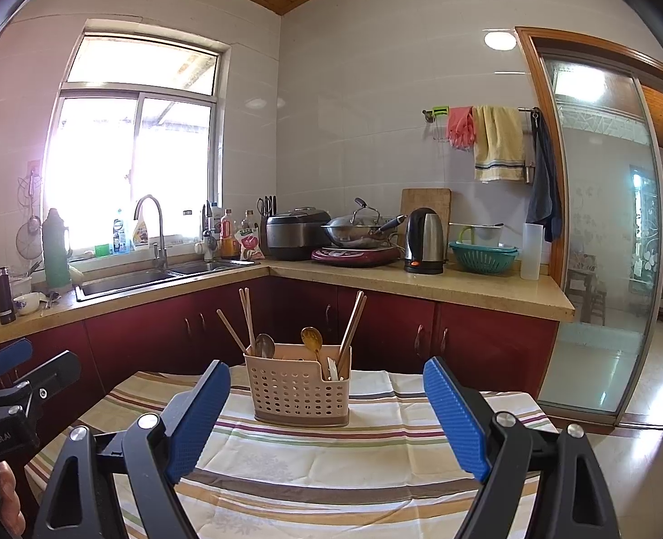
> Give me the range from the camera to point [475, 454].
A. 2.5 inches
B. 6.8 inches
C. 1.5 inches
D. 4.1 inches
A
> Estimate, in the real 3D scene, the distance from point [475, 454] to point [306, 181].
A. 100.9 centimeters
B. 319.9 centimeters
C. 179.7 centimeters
C
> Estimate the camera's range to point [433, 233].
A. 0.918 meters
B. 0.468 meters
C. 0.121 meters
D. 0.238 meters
A
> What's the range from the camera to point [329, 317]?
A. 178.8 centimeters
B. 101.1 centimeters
B
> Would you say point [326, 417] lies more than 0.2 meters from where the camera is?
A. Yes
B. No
A
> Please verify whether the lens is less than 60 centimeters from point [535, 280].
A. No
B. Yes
A
